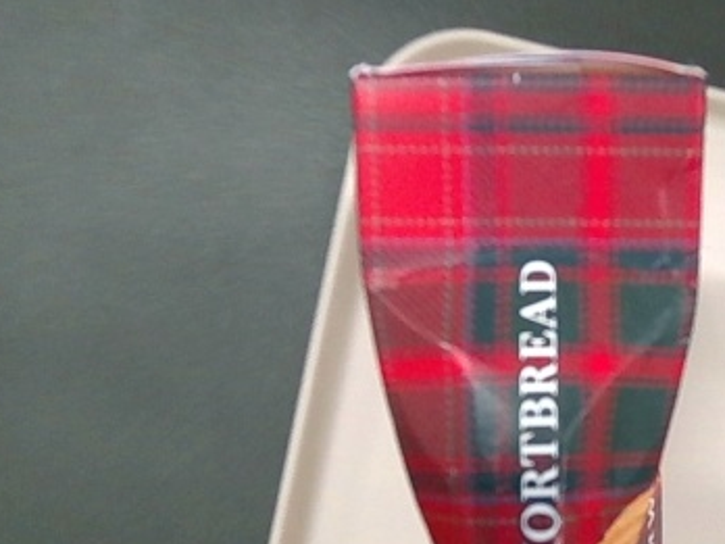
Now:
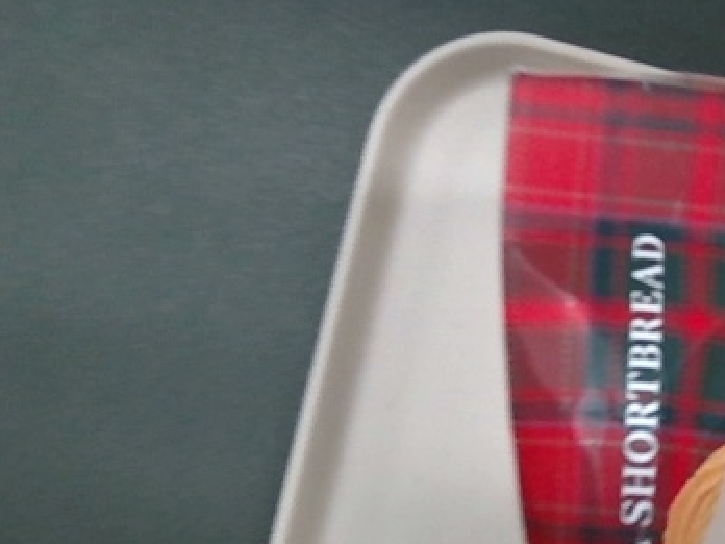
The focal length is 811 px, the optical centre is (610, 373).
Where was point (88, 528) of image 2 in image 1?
[147, 434]
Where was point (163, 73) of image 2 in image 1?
[192, 68]
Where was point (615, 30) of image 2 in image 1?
[557, 24]
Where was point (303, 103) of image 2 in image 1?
[305, 89]
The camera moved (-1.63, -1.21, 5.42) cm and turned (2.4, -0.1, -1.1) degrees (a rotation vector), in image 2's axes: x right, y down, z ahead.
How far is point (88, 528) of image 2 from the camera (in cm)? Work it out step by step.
Same point in image 1: (147, 434)
Lens distortion: small
Without the rotation = (147, 434) rotated by (-2.4, 0.1, 1.1) degrees = (146, 459)
Shift in y = 459 - 528 = -69 px
Pixels from centre = 459 - 373 = 86 px
Depth = (focal length * move down - pixels from centre * move ahead) / shift = (811 * (-1.21) - 86 * 5.42) / (-69) = (-981.31 - 466.12) / (-69) = -1447.43 / (-69) = 21.0 cm
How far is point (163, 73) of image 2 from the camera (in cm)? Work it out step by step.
Same point in image 1: (192, 68)
Lens distortion: small
Without the rotation = (192, 68) rotated by (-2.4, 0.1, 1.1) degrees = (205, 99)
Shift in x = 205 - 163 = 42 px
Pixels from centre = 205 - 610 = -405 px
Depth = (focal length * move right - pixels from centre * move ahead) / shift = (811 * (-1.63) - (-405) * 5.42) / 42 = (-1321.93 - (-2195.1)) / 42 = 873.17 / 42 = 20.8 cm
